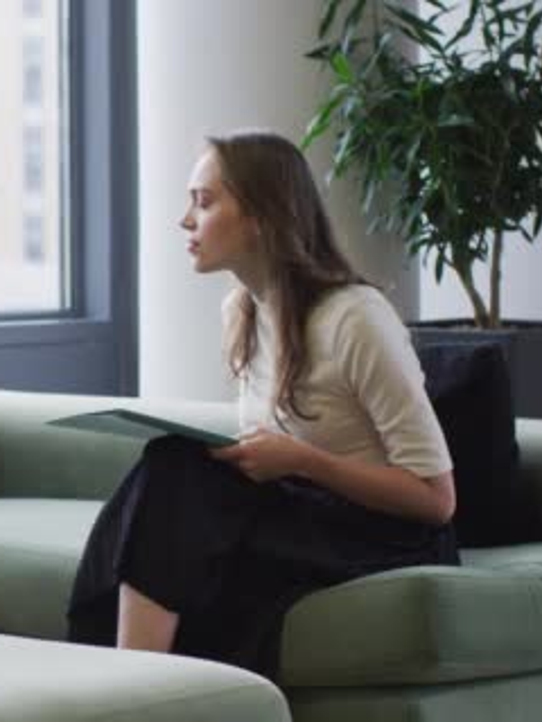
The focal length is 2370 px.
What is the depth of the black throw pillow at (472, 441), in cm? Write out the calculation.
Opposite edges: (459, 341), (502, 545)
True size: about 33.1 cm
Size in pixels = sqrt((502 - 459)^2 + (545 - 341)^2) = 208 px
Distance from the camera = focal length * true size / size in pixels = 2370 * 33.1 / 208 = 377.1 cm
